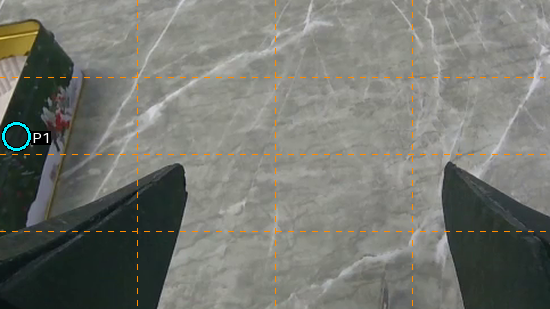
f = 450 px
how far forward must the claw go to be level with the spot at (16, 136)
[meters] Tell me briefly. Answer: Close to 0.079 m.
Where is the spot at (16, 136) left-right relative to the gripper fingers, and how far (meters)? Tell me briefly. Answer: Around 0.179 m left.
